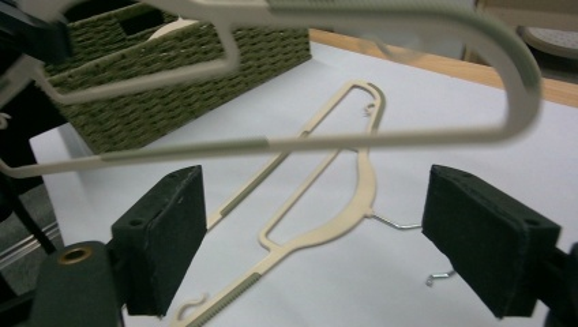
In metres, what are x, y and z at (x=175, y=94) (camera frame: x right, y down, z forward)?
(-0.151, -0.091, 0.393)

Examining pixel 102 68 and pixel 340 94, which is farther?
pixel 340 94

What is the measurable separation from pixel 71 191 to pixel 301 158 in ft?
0.912

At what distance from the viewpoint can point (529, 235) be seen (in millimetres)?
62

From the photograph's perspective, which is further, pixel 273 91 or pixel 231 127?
pixel 273 91

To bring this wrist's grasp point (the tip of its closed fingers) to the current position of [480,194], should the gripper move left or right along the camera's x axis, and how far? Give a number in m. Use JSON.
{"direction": "right", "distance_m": 0.041}

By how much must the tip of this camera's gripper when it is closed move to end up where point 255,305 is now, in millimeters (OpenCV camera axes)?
(-33, 100, 109)

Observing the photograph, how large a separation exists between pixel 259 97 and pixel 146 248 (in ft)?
1.328

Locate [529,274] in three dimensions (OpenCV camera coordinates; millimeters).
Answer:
(53, 25, 65)

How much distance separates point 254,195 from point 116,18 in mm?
446

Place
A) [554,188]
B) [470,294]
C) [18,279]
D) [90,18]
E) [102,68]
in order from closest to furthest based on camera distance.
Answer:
[470,294]
[554,188]
[102,68]
[90,18]
[18,279]

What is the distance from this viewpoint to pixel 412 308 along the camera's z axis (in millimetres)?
204

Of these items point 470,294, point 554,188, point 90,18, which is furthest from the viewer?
point 90,18

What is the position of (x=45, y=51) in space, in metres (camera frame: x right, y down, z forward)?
(-0.143, -0.066, 0.174)

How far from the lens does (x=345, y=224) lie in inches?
10.24

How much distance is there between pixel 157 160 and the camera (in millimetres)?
367

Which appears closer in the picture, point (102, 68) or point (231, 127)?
point (102, 68)

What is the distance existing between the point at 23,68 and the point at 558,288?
0.292m

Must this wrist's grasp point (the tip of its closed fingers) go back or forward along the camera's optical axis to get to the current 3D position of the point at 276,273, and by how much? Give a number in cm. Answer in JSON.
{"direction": "forward", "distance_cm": 12.6}

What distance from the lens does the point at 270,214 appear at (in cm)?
28.3

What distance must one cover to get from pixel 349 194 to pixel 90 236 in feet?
0.859

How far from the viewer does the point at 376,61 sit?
0.483 metres

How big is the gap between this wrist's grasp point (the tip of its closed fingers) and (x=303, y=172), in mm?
207

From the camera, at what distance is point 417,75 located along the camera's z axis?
429mm

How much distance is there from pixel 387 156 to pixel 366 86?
146 millimetres

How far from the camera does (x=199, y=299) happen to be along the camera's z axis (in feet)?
0.760

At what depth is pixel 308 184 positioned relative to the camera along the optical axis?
0.991 feet
